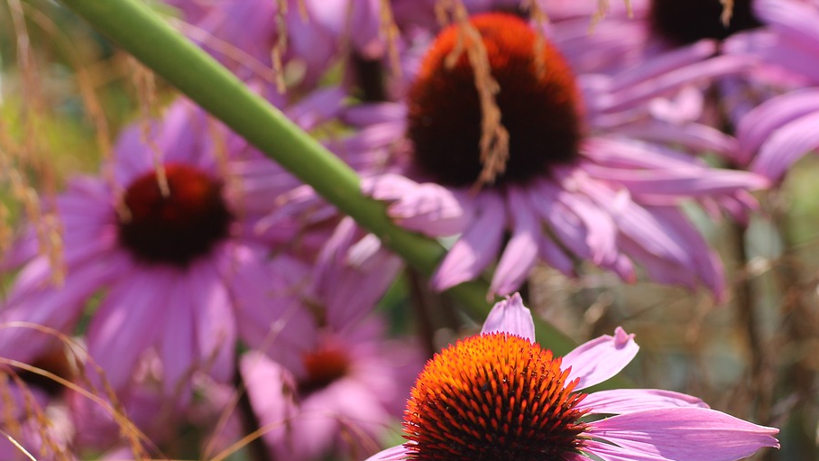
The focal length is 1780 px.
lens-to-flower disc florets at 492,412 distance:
334 mm
